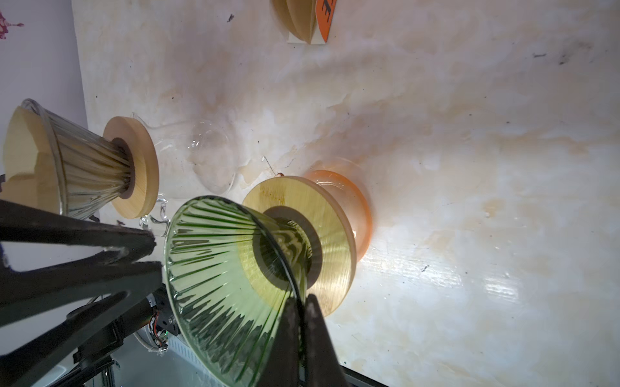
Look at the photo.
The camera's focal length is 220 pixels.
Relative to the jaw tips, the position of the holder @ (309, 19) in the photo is higher.
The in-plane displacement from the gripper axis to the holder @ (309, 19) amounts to 1 cm to the right and 12 cm up.
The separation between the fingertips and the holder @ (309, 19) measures 22 cm.
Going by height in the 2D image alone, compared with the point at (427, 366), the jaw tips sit higher.
